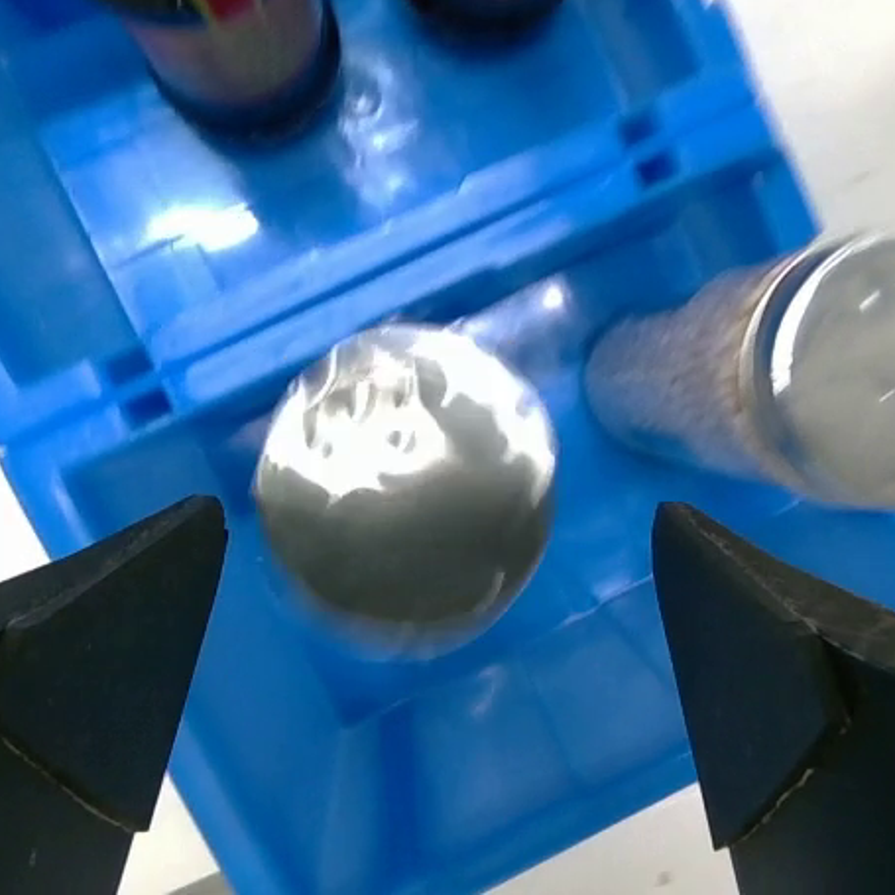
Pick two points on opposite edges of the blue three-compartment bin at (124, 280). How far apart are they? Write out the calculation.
Actual size ~ 20.2 cm
Opposite edges: (20, 498), (762, 113)
Size in pixels = sqrt((762 - 20)**2 + (498 - 113)**2) = 836 px
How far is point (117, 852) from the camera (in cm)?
10.8
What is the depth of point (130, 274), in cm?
28.3
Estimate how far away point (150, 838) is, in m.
0.300
